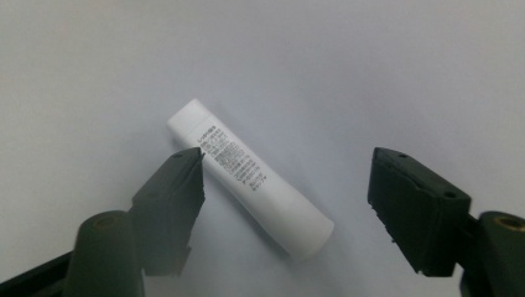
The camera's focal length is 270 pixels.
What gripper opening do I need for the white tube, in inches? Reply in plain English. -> 0.7 in, roughly.
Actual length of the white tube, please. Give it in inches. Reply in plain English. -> Looks like 3.4 in.
